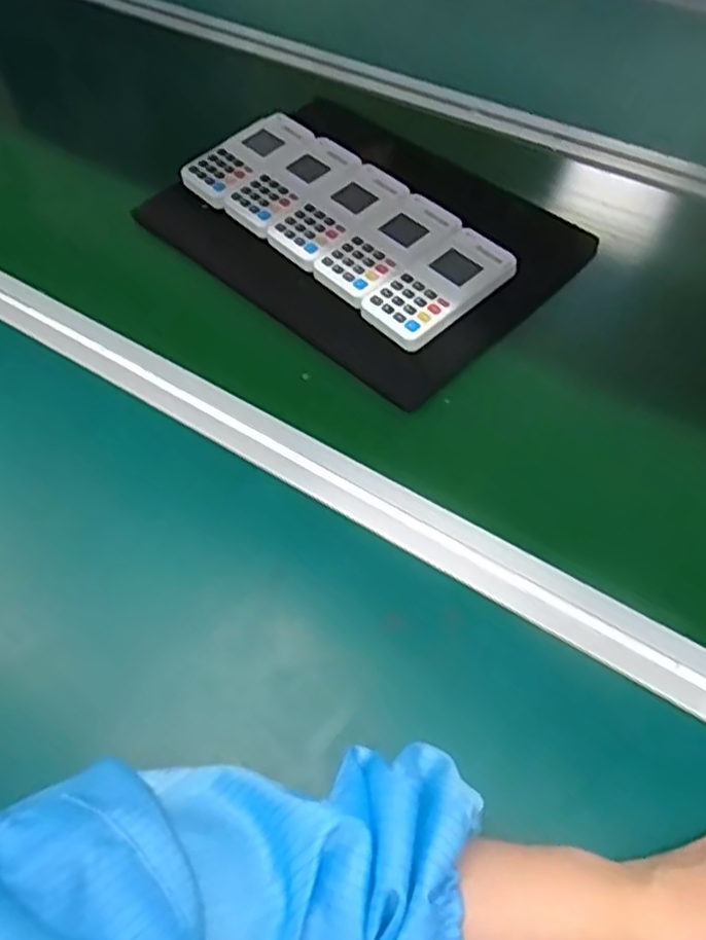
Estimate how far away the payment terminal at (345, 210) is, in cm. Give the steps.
Opposite edges: (283, 255), (385, 173)
Physical span ~ 11.4 cm
Span in pixels = sqrt((385 - 283)**2 + (255 - 173)**2) = 131 px
Focal length ~ 730 px
Depth = focal length * physical span / span in pixels = 730 * 11.4 / 131 = 63.5 cm
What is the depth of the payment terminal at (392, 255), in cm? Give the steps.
Opposite edges: (329, 290), (435, 204)
Physical span ~ 11.3 cm
Span in pixels = sqrt((435 - 329)**2 + (290 - 204)**2) = 136 px
Depth = focal length * physical span / span in pixels = 730 * 11.3 / 136 = 60.7 cm
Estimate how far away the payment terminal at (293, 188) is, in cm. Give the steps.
Opposite edges: (238, 223), (336, 145)
Physical span ~ 11.3 cm
Span in pixels = sqrt((336 - 238)**2 + (223 - 145)**2) = 125 px
Depth = focal length * physical span / span in pixels = 730 * 11.3 / 125 = 66.0 cm
